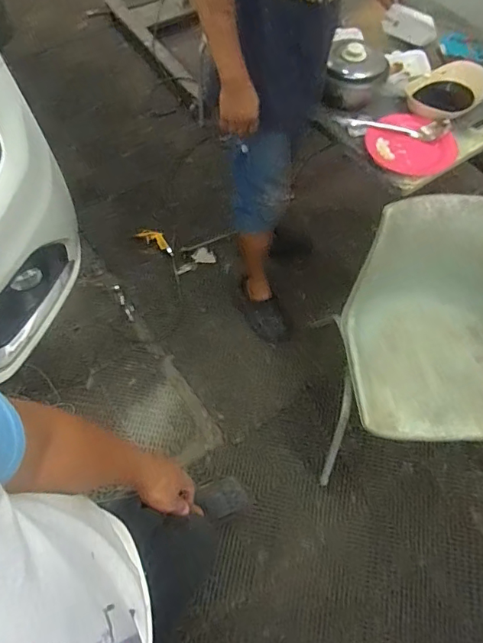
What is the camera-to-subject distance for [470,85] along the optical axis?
54.72 inches

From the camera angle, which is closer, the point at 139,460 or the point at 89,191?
the point at 139,460

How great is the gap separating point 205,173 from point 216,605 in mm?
1623

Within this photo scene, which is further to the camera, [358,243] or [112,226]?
[112,226]

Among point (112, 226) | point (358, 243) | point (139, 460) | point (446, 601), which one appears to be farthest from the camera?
point (112, 226)

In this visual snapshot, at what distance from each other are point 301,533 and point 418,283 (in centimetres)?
80.7

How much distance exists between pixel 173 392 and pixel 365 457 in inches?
26.44

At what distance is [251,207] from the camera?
53.32 inches

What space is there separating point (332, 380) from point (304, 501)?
1.280 feet

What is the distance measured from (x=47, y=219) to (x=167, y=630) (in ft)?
3.727

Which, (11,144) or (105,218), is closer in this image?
(11,144)

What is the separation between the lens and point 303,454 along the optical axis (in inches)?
58.97

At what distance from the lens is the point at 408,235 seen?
4.083 feet

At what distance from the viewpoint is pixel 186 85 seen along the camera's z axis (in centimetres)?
225.5

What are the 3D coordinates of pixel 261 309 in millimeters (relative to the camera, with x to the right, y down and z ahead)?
(74, -43, 1716)

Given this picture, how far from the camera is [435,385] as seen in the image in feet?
4.084

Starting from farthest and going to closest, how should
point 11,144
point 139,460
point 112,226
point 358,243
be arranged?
point 112,226 → point 358,243 → point 11,144 → point 139,460

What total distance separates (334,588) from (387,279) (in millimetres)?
886

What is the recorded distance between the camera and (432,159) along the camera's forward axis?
1.259 metres

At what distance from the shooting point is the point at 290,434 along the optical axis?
1535mm

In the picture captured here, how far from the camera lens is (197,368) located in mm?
1674

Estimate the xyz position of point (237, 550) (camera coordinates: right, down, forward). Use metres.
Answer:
(-0.012, 0.676, 1.386)

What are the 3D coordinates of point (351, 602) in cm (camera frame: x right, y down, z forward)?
(30.6, 78.6, 131.4)
